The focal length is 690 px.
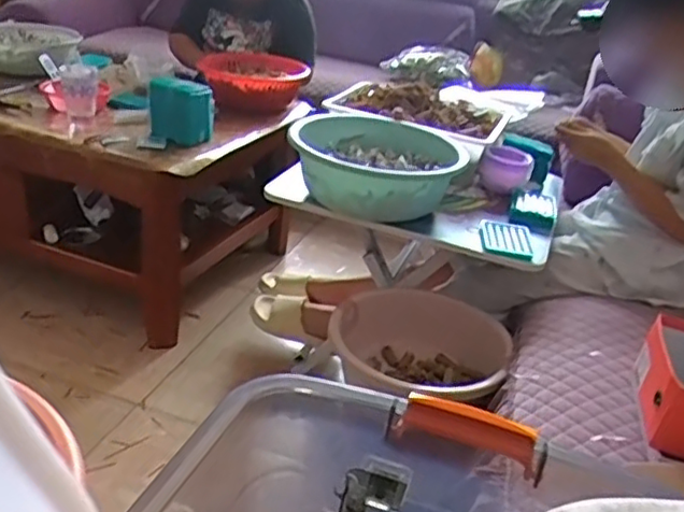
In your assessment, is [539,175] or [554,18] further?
[554,18]

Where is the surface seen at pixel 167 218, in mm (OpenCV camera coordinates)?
(-409, -87, 1606)

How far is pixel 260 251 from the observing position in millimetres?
2301

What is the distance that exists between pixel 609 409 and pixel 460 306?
0.391m

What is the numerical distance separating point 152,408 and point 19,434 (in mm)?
1156

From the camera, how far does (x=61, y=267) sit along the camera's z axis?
1.801m

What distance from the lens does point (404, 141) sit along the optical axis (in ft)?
4.809

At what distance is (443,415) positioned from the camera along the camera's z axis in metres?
0.440

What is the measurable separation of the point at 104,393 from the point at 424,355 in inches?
29.36

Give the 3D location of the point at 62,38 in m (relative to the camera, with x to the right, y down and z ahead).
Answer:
(-0.857, -0.669, 2.107)

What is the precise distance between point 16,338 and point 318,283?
78.1 cm

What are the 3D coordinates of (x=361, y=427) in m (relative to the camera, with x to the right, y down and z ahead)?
(0.013, 0.111, 0.446)

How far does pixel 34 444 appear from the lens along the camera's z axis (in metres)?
0.440

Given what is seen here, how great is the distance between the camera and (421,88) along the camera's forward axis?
5.508ft

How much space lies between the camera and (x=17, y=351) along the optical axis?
1702 millimetres

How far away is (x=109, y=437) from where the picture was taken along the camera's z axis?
1.457 m

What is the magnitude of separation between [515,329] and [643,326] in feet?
0.751

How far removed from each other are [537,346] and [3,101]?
149.4cm

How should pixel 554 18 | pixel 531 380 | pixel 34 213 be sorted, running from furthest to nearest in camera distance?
pixel 554 18 > pixel 34 213 > pixel 531 380

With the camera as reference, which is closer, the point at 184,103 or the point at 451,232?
the point at 451,232

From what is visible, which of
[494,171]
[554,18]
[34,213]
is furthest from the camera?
[554,18]

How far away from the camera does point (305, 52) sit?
2485 mm

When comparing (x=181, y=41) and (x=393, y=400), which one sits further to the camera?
(x=181, y=41)
